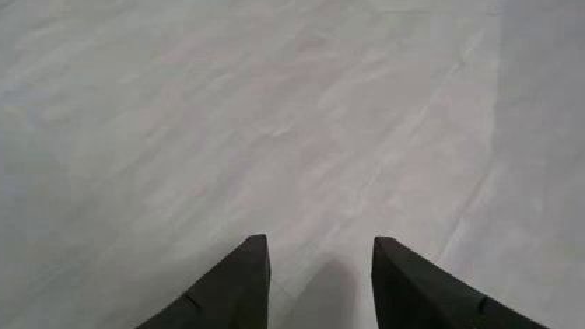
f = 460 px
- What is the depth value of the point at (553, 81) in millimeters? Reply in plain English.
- I'd say 198 mm.
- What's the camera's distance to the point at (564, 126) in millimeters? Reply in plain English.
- Depth: 188 mm.
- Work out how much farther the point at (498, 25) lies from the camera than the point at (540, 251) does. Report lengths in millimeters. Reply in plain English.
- The point at (498, 25) is 46 mm farther back.
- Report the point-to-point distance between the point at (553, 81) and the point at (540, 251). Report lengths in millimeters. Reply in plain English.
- Close to 81 mm.
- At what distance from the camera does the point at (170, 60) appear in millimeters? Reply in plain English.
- Maybe 146 mm.
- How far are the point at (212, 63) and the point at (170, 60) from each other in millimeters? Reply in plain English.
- Close to 14 mm.
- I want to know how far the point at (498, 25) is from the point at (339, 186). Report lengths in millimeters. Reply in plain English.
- It's about 118 mm.
